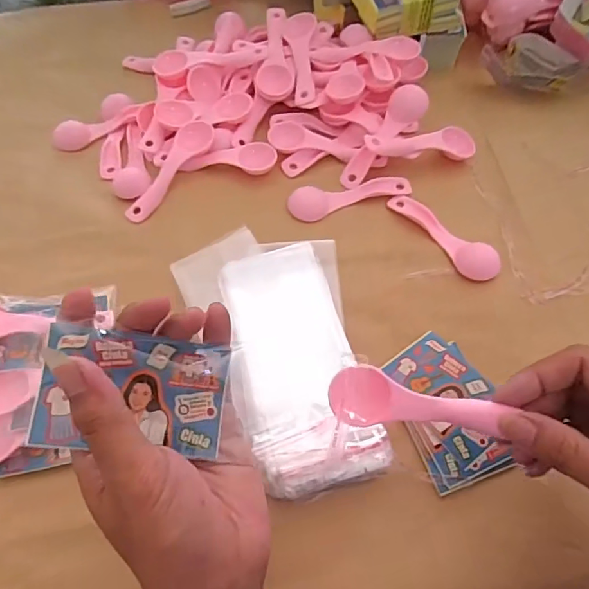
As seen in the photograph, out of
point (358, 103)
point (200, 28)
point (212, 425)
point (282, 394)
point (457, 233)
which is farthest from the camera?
point (200, 28)

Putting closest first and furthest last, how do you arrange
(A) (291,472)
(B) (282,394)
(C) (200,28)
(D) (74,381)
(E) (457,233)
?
(D) (74,381) → (A) (291,472) → (B) (282,394) → (E) (457,233) → (C) (200,28)

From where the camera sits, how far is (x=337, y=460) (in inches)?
9.93

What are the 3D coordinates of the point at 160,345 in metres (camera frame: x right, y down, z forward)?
(-0.069, 0.027, 0.249)

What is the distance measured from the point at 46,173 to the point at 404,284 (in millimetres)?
352

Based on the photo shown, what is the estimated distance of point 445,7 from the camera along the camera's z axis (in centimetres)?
51.8

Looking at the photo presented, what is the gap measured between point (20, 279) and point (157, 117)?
19.5 centimetres

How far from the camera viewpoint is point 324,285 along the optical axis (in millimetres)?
378

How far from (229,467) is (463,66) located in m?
0.50

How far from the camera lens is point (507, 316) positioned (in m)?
0.38

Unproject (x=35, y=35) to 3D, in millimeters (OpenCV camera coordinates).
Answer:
(-305, -304, 592)

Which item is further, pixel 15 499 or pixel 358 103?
pixel 358 103

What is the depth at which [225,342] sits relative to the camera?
259 mm

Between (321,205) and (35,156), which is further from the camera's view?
(35,156)

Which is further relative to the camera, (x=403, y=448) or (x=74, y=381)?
(x=403, y=448)

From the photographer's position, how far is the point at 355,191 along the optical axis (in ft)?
1.47

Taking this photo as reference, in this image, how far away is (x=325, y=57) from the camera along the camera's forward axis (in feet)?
1.65

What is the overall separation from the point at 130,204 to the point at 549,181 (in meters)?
0.38

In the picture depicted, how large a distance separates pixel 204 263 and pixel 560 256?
11.71 inches

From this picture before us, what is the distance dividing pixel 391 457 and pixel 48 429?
0.21 meters

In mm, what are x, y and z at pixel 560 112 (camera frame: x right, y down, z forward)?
(274, -187, 505)

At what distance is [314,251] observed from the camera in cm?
39.0

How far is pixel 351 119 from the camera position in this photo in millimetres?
480
